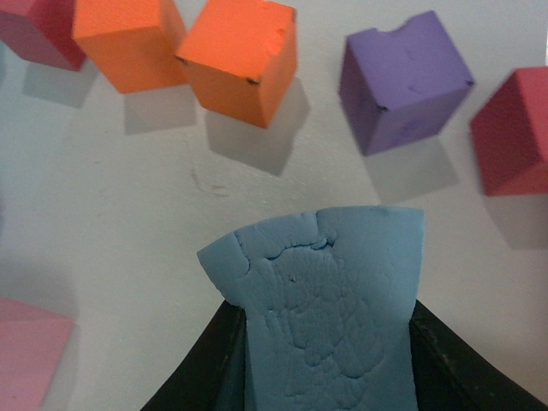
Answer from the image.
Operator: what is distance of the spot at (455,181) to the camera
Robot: about 25cm
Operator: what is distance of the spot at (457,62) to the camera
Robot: about 20cm
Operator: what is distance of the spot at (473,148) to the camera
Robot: about 25cm
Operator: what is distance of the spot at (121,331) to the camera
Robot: about 24cm
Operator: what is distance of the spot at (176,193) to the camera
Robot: about 26cm
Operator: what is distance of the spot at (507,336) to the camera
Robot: about 21cm
